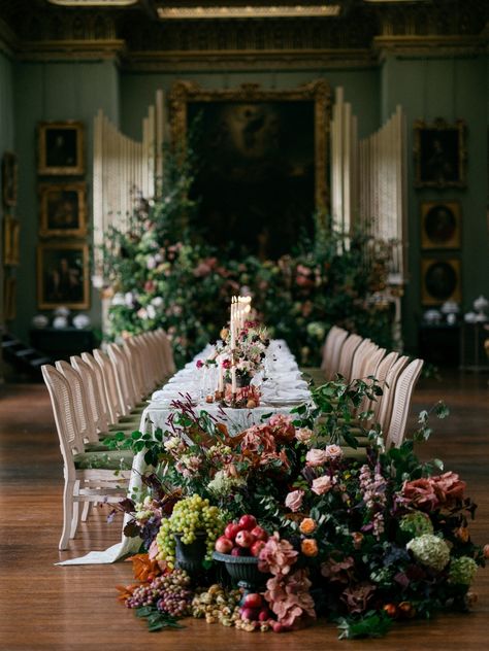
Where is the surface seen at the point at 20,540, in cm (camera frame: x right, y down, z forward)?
(-127, 122, 655)

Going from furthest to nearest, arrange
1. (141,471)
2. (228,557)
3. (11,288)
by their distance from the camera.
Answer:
(11,288)
(141,471)
(228,557)

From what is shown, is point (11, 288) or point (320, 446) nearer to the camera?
point (320, 446)

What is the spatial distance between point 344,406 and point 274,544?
3.46ft

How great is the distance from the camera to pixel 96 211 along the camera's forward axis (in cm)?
1608

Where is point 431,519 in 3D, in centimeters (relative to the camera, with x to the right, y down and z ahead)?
(84, 88, 521)

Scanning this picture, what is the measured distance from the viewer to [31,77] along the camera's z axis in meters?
19.7

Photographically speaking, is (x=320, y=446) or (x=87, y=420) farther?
(x=87, y=420)

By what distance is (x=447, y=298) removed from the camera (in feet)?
65.0

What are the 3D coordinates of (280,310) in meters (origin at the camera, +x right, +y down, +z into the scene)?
(0.42, -0.17, 13.51)

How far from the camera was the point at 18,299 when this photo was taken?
1981cm

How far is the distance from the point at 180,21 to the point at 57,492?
43.9 ft

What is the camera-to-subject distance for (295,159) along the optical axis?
2020 cm

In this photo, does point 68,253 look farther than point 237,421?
Yes

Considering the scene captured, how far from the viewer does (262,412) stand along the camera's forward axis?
6.34 metres

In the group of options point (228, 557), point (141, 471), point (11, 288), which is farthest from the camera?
point (11, 288)

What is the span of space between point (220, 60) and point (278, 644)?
16701 millimetres

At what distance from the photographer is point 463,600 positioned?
500 cm

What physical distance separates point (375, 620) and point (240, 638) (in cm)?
55

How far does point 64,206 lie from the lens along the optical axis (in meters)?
19.7

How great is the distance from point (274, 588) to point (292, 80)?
16331mm

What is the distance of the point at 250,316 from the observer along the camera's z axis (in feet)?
33.5

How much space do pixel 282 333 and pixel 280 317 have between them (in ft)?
0.60
